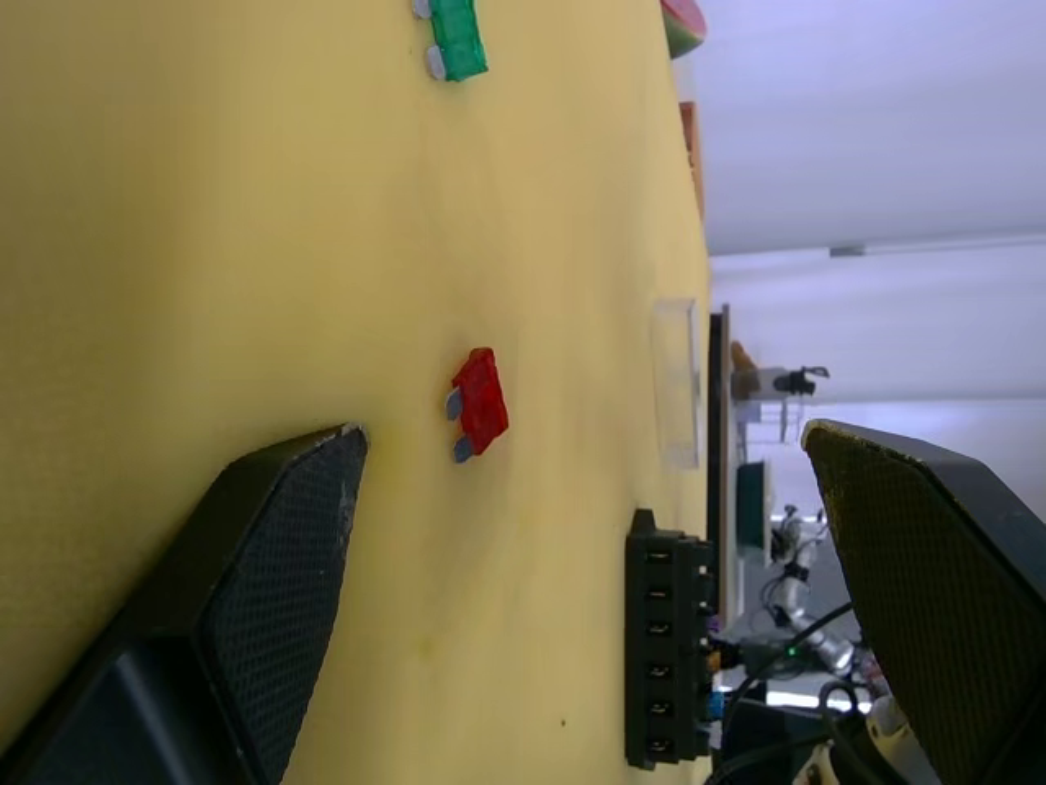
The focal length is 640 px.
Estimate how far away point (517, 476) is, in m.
0.156
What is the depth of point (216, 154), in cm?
7.6
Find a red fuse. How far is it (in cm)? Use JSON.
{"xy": [474, 401], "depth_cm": 13.1}
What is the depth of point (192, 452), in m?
0.070
